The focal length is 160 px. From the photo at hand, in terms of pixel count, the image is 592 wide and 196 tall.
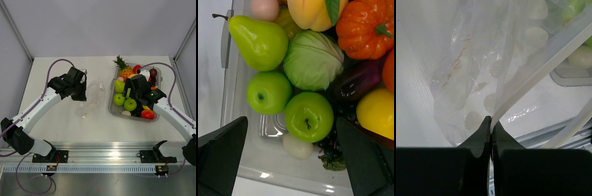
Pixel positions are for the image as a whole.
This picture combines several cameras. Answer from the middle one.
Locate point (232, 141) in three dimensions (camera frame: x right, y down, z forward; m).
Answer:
(-0.045, 0.031, 0.112)

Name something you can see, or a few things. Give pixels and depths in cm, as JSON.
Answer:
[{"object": "orange pumpkin", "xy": [369, 26], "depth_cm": 18.4}, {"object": "pale cabbage", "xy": [314, 59], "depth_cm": 22.7}, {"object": "lemon", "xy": [383, 114], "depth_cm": 21.5}, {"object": "pear", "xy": [259, 41], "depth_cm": 21.0}]

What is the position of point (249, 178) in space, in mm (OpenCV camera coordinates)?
(-71, 123, 241)

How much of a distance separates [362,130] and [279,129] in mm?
234

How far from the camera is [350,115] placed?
25.6cm

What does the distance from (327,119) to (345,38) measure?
113 millimetres

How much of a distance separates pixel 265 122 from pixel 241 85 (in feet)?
0.32

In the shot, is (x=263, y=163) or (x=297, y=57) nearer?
(x=297, y=57)

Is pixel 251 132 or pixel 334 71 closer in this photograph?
pixel 334 71

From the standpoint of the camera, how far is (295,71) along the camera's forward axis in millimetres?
240

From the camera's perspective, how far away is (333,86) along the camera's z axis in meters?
0.25

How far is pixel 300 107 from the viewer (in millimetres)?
237

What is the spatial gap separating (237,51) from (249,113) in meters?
0.14

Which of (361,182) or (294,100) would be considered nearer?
(361,182)

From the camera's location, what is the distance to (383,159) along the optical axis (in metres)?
0.07

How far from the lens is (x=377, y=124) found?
22.0 cm

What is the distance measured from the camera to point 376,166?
80 millimetres

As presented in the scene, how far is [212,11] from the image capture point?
0.34 m
